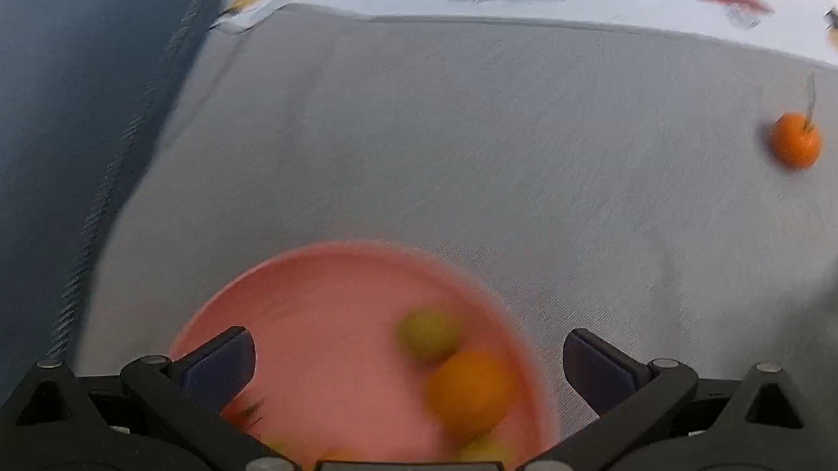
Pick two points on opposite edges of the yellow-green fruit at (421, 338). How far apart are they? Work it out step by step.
Physical size ≈ 3.2 cm
Edges: (400, 349), (458, 320)
Size in pixels = √((458 - 400)² + (349 - 320)²) = 65 px
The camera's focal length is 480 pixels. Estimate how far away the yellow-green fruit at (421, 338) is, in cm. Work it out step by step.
Distance = focal length · physical size / size in pixels = 480 · 3.2 / 65 = 23.6 cm
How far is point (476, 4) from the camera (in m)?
0.356
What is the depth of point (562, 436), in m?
0.204
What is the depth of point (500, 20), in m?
0.345
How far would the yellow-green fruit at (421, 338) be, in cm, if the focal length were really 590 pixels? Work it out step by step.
Distance = focal length · physical size / size in pixels = 590 · 3.2 / 65 = 29.0 cm
